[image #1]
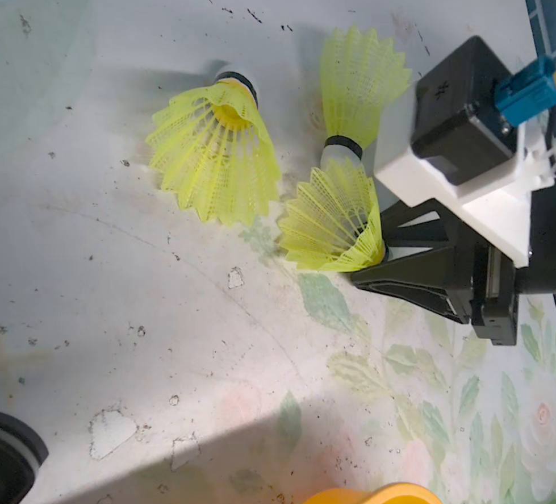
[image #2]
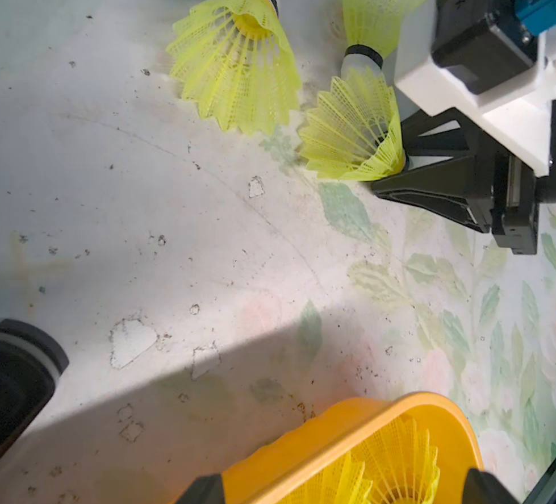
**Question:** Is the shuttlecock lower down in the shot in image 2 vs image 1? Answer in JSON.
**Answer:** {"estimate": "no"}

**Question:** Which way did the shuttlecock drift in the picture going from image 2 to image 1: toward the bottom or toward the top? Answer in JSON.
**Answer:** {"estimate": "toward the bottom"}

